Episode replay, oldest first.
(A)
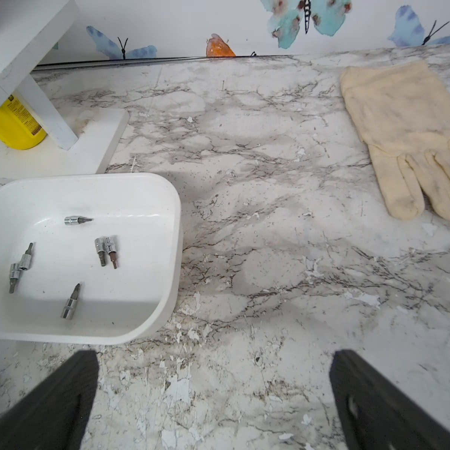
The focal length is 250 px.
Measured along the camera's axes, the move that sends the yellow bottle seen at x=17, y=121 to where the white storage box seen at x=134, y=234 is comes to 17 centimetres right, 15 centimetres down and 3 centimetres back.
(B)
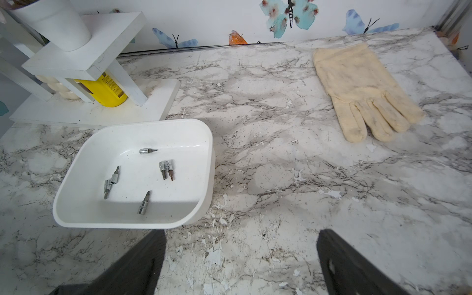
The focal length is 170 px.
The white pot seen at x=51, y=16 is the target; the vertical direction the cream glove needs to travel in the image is up.
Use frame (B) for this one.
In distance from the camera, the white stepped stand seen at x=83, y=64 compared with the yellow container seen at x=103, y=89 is closer.
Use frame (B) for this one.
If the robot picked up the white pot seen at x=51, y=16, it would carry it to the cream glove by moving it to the right in the frame.
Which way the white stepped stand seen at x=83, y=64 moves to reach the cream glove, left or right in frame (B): right.
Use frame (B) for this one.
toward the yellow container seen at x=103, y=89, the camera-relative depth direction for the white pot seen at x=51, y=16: farther
